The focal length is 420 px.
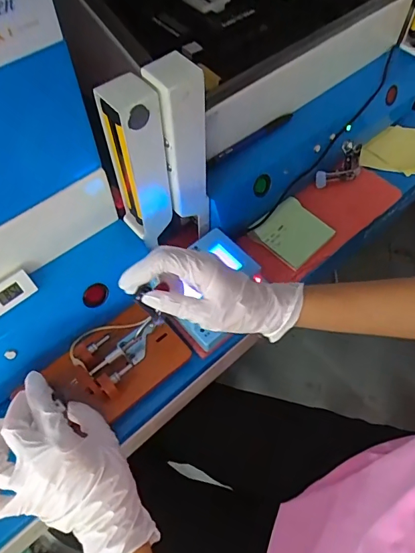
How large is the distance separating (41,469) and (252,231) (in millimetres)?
333

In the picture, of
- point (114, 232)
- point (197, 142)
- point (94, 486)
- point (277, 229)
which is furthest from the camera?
point (277, 229)

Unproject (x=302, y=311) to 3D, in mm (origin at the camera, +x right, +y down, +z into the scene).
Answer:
(88, 33, 391)

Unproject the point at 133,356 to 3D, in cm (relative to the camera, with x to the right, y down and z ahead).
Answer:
(-7.8, 8.4, 44.4)

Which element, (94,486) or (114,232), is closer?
(94,486)

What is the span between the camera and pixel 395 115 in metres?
0.613

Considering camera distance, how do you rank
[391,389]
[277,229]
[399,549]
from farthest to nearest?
[391,389] → [277,229] → [399,549]

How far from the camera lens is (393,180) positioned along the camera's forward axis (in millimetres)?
580

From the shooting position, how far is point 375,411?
3.399 feet

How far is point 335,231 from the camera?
1.722 ft

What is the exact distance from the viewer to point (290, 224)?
52.3 cm

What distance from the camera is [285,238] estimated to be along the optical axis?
516mm

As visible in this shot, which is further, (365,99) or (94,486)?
(365,99)

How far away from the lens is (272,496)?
0.555 m

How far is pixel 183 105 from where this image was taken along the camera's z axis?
0.341m

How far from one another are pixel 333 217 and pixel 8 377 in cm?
41.1

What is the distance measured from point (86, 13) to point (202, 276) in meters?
0.309

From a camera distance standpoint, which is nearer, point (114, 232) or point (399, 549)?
point (399, 549)

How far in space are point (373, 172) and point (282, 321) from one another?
1.036 feet

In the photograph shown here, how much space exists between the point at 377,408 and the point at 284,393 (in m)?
0.225

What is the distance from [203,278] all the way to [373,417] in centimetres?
86.9

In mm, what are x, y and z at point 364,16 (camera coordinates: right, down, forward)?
(195, -323, 524)

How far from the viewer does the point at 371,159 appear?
600mm
